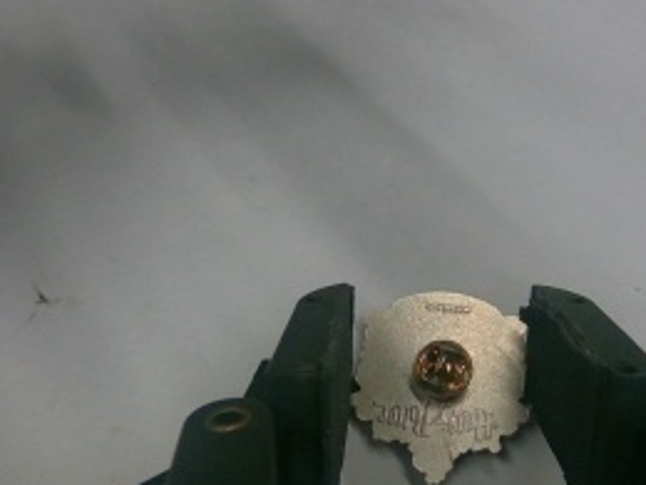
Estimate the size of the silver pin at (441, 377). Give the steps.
Physical span: about 3.4 cm
Endpoints: (441, 294), (441, 481)
Apparent span = 481 - 294 = 187 px
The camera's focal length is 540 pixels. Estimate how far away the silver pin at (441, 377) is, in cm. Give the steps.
Distance = focal length * physical span / apparent span = 540 * 3.4 / 187 = 9.8 cm
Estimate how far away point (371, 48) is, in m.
0.17
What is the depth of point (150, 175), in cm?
13.9
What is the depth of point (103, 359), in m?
0.11
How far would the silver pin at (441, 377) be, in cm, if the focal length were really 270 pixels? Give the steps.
Distance = focal length * physical span / apparent span = 270 * 3.4 / 187 = 4.9 cm
